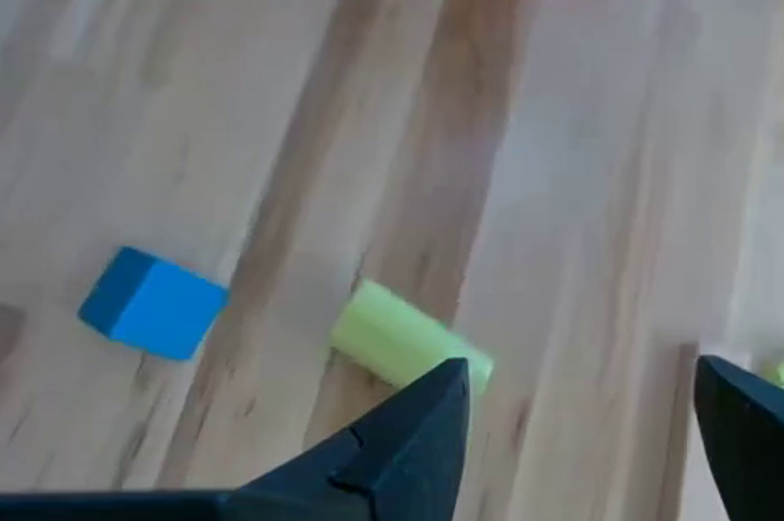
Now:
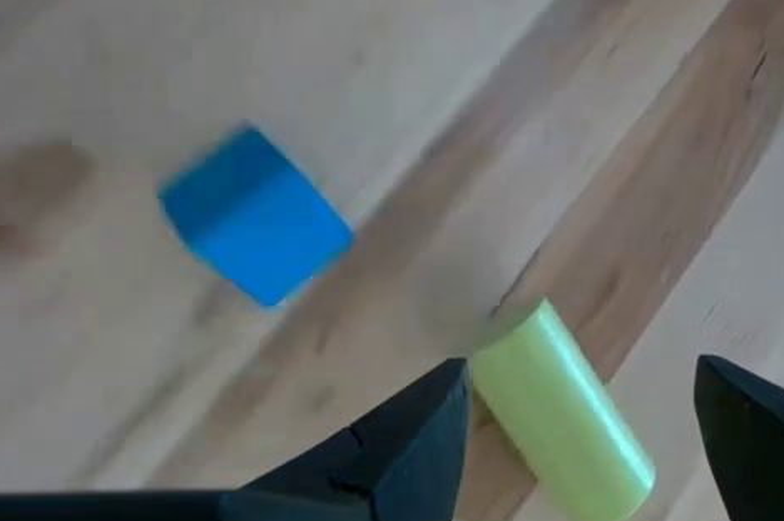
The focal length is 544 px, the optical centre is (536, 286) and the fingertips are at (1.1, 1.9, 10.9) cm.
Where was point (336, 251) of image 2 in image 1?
[219, 305]
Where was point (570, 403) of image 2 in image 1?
[422, 344]
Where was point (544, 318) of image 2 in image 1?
[376, 295]
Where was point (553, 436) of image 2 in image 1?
[411, 368]
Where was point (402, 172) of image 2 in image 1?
[245, 235]
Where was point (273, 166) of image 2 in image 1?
[148, 265]
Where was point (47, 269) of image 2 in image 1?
[22, 389]
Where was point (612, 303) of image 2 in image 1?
[431, 270]
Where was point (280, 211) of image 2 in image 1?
[165, 292]
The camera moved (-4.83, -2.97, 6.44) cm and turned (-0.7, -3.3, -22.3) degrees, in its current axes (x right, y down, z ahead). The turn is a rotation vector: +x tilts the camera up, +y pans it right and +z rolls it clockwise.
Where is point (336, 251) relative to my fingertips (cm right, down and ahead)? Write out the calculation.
Same point in image 1: (219, 305)
Lens distortion: small
With the camera's turn undone = (219, 305) rotated by (0.7, 3.3, 22.3) degrees = (276, 186)
Parallax in y = 186 − 251 = -65 px
Pixels from centre = 186 − 286 = -100 px
Depth = (focal length × move down − pixels from centre × move ahead) / parallax = (544 × (-2.97) − (-100) × 6.44) / (-65) = (-1615.68 − (-644)) / (-65) = -971.68 / (-65) = 14.9 cm
Right of the camera = (x − centre x) × depth / focal length = (336 − 536) × 14.9 / 544 = -5.5 cm
Down from the camera = (y − centre y) × depth / focal length = (251 − 286) × 14.9 / 544 = -1.0 cm
Offset = (right, down, depth) − fingertips = (-5.5, -1.0, 14.9) − (1.1, 1.9, 10.9) = (-6.6, -2.9, 4.0) cm
Between the fingers? no
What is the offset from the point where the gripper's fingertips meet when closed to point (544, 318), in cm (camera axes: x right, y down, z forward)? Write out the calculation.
Same point in image 1: (376, 295)
Lens distortion: small
With the camera's turn undone = (376, 295) rotated by (0.7, 3.3, 22.3) degrees = (418, 234)
Parallax in x = 418 − 544 = -126 px
Pixels from centre = 418 − 536 = -118 px
Depth = (focal length × move right − pixels from centre × move ahead) / parallax = (544 × (-4.83) − (-118) × 6.44) / (-126) = (-2627.52 − (-759.92)) / (-126) = -1867.6 / (-126) = 14.8 cm
Right of the camera = (x − centre x) × depth / focal length = (544 − 536) × 14.8 / 544 = 0.2 cm
Down from the camera = (y − centre y) × depth / focal length = (318 − 286) × 14.8 / 544 = 0.9 cm
Offset = (right, down, depth) − fingertips = (0.2, 0.9, 14.8) − (1.1, 1.9, 10.9) = (-0.9, -1.0, 3.9) cm
Between the fingers? no
